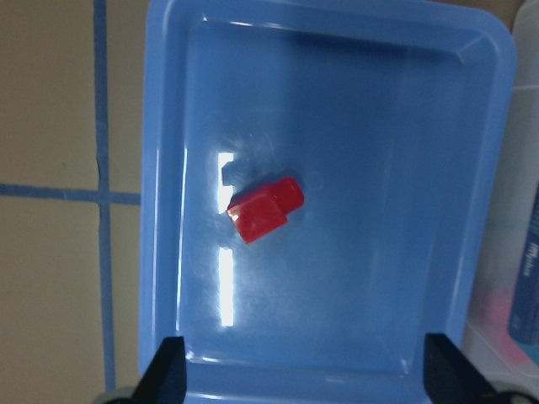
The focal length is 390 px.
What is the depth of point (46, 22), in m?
0.290
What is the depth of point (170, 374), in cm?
12.4
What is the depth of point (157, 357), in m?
0.128
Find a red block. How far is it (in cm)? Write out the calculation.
Location: (257, 212)
Endpoints: (234, 224), (301, 191)
Size in the image = sqrt((301 - 234)^2 + (224 - 191)^2) = 75 px
Actual size ≈ 5.7 cm
Distance from the camera = focal length * actual size / size in the image = 390 * 5.7 / 75 = 29.6 cm
